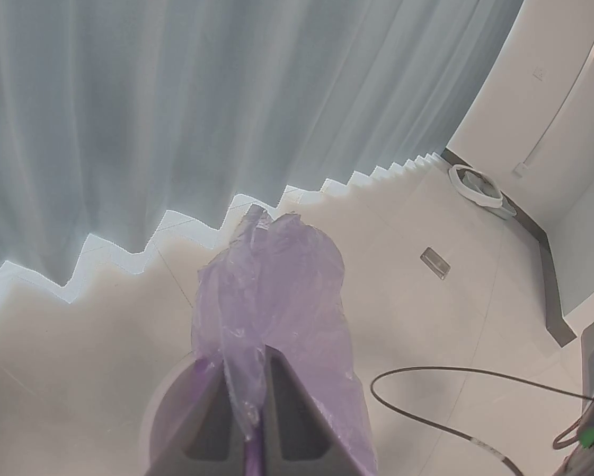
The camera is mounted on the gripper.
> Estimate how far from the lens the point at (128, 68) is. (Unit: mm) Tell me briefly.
Along the camera's viewing axis, the point at (128, 68) is 250 mm out.
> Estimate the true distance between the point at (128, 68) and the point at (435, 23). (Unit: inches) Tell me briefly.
The Euclidean distance from the point at (128, 68) to the point at (435, 23) measures 36.7 in.
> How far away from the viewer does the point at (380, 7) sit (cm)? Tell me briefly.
The camera sees the point at (380, 7) at a depth of 52.6 cm.
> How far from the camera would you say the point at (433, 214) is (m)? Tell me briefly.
The point at (433, 214) has a depth from the camera of 1.243 m.
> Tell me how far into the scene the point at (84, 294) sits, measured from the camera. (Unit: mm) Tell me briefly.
The distance from the camera to the point at (84, 294) is 424 mm.
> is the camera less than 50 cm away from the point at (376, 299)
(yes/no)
no
